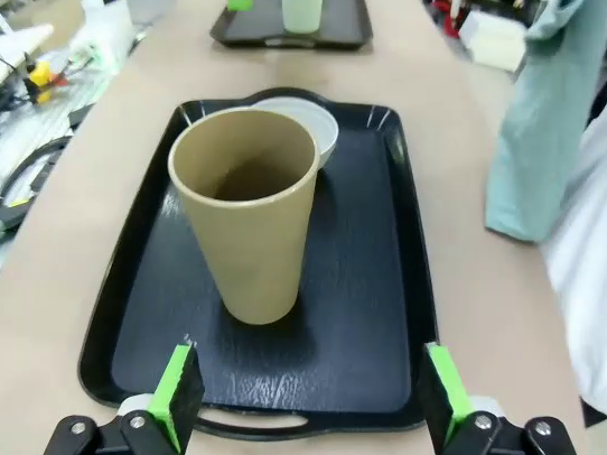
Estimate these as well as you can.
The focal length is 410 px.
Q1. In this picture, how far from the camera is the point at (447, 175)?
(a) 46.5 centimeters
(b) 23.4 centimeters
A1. a

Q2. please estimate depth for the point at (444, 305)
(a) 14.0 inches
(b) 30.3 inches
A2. a

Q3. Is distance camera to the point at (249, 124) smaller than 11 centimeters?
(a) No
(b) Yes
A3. a

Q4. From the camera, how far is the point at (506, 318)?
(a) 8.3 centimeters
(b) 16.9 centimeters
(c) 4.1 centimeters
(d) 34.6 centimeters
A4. d

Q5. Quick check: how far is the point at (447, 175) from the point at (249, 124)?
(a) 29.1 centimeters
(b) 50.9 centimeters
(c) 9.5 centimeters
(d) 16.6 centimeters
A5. a

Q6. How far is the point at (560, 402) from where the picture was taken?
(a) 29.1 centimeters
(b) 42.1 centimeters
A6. a

